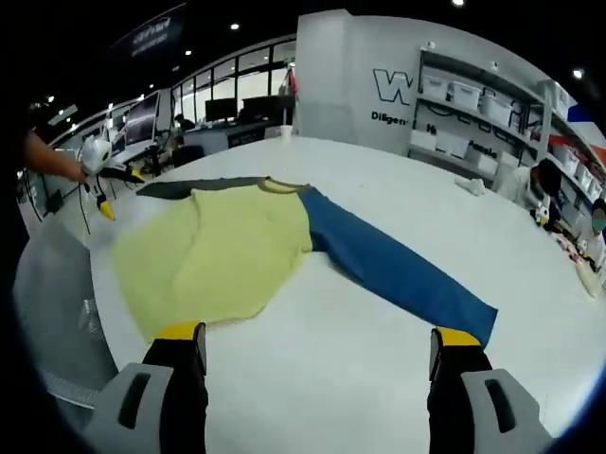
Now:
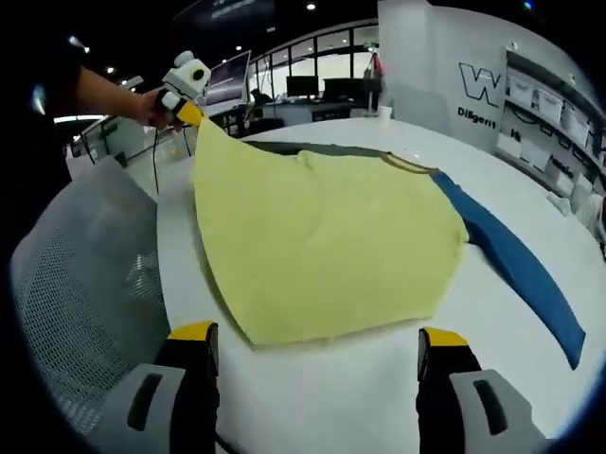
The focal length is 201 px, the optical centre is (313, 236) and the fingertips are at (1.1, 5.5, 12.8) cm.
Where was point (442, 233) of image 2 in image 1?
[284, 247]
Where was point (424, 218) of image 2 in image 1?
[271, 237]
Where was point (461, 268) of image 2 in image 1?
[296, 275]
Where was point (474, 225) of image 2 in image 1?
[319, 235]
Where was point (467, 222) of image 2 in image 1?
[312, 233]
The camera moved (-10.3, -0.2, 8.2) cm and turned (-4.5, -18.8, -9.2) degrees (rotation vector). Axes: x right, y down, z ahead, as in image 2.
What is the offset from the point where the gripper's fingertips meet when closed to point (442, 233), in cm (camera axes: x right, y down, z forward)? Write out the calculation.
Same point in image 1: (284, 247)
Lens distortion: too large to triangulate
Estimated depth ≈ 20.7 cm
Right of the camera ≈ 15.7 cm
Down from the camera ≈ -0.4 cm
From the fingertips = (right, down, depth) - fingertips = (15.7, -0.4, 20.7) - (1.1, 5.5, 12.8) = (14.6, -5.9, 7.9) cm
Between the fingers? no
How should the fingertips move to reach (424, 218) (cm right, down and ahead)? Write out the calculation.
Same point in image 1: (271, 237)
Lens distortion: too large to triangulate
Estimated depth ≈ 22.9 cm
Right of the camera ≈ 14.3 cm
Down from the camera ≈ -2.3 cm
From the fingertips = (right, down, depth) - fingertips = (14.3, -2.3, 22.9) - (1.1, 5.5, 12.8) = (13.2, -7.8, 10.1) cm
Between the fingers? no
